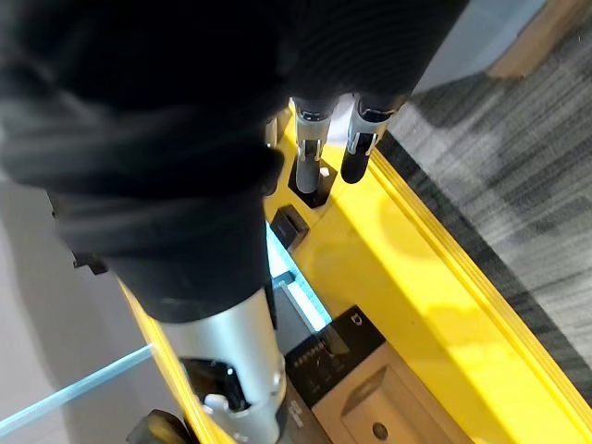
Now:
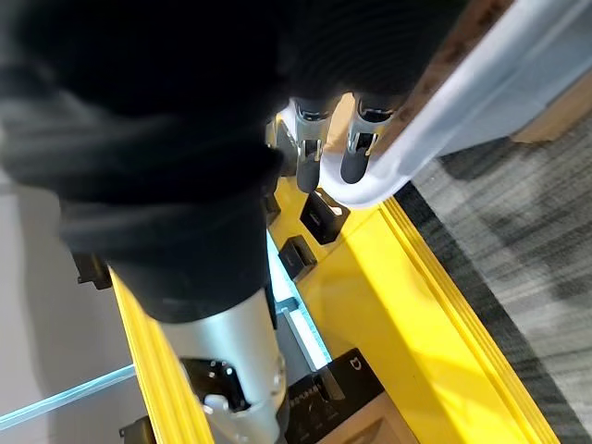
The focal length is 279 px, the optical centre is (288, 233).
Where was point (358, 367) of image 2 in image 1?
[359, 322]
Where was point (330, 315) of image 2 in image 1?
[328, 278]
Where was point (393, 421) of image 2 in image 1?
[397, 367]
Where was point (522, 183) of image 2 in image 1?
[500, 123]
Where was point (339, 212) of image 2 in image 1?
[326, 173]
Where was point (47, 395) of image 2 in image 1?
[58, 388]
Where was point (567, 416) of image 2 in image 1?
[560, 342]
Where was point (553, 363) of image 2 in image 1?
[542, 293]
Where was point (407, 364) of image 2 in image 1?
[405, 311]
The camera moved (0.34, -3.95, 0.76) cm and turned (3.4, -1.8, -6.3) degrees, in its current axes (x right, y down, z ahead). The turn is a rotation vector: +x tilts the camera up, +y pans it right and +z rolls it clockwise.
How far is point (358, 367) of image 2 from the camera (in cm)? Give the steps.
Same point in image 1: (359, 322)
Lens distortion: small
Corrected for the turn = (359, 322) rotated by (-3.4, 1.8, 6.3) degrees = (359, 349)
Disparity in y = 349 - 367 = -18 px
Pixels from centre = 349 - 233 = 116 px
Depth = (focal length * move down - pixels from centre * move ahead) / disparity = (279 * (-3.95) - 116 * 0.76) / (-18) = (-1102.05 - 88.16) / (-18) = -1190.21 / (-18) = 66.1 cm
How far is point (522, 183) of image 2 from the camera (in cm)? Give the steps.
Same point in image 1: (500, 123)
Lens distortion: small
Corrected for the turn = (500, 123) rotated by (-3.4, 1.8, 6.3) degrees = (520, 163)
Disparity in y = 163 - 183 = -20 px
Pixels from centre = 163 - 233 = -70 px
Depth = (focal length * move down - pixels from centre * move ahead) / disparity = (279 * (-3.95) - (-70) * 0.76) / (-20) = (-1102.05 - (-53.2)) / (-20) = -1048.85 / (-20) = 52.4 cm
